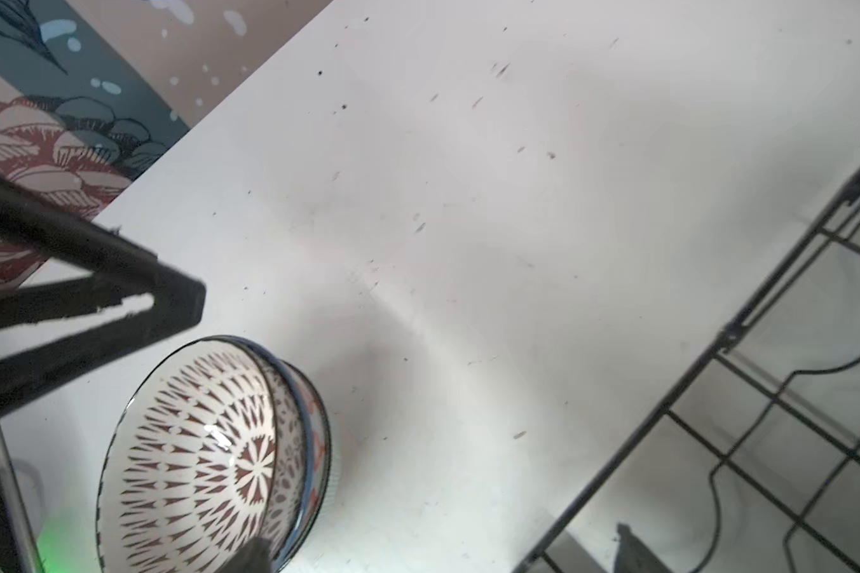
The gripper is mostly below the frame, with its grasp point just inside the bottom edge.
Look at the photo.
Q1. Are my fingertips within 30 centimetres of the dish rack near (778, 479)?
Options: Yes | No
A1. Yes

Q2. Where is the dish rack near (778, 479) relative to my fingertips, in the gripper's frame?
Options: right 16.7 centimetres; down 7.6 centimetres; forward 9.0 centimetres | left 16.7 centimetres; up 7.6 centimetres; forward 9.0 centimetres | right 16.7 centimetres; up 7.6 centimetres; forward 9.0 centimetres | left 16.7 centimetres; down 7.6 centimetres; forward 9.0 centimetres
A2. right 16.7 centimetres; down 7.6 centimetres; forward 9.0 centimetres

